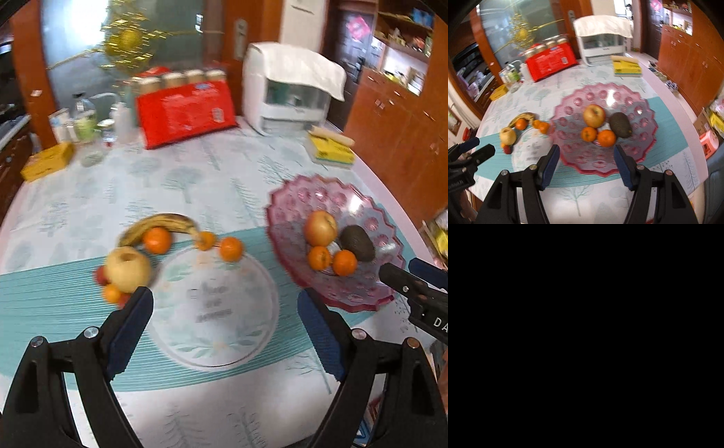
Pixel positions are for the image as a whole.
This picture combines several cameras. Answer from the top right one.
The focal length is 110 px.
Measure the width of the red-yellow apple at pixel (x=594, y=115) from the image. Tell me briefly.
About 6.2 cm, judging by the image.

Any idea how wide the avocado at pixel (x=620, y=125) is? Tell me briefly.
Around 5.0 cm, I'd say.

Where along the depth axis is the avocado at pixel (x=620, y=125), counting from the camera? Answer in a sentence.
It's about 24.3 cm away.

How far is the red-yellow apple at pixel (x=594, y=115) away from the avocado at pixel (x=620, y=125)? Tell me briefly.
Straight line: 7.2 cm.

